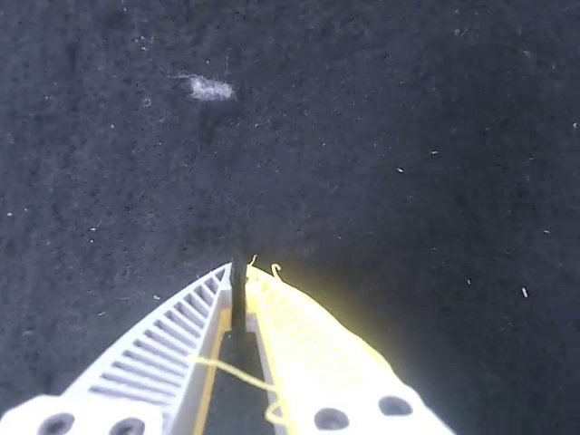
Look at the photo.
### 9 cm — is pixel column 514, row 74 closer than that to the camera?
no

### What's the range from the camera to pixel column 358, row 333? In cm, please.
13.3 cm.

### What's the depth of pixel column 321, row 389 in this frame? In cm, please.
Its depth is about 8.0 cm.

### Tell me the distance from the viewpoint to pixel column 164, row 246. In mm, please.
Roughly 134 mm from the viewpoint.

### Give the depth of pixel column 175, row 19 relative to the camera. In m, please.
About 0.139 m from the camera.

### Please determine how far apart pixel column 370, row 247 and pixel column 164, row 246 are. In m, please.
About 0.067 m, straight-line.

